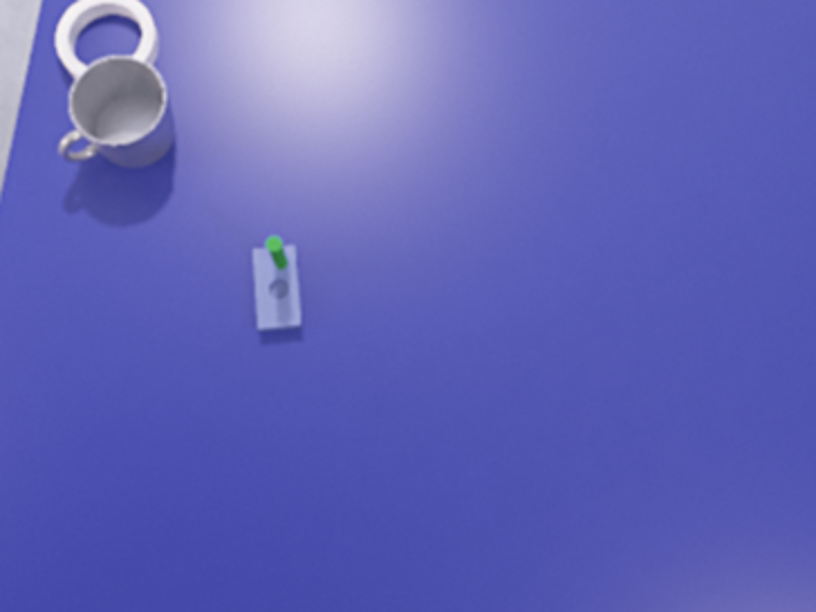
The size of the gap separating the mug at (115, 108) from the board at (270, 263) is 13.7 centimeters.
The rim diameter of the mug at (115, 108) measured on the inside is 8.7 centimeters.
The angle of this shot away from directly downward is 14°.
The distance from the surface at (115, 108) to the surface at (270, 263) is 23.2 centimeters.
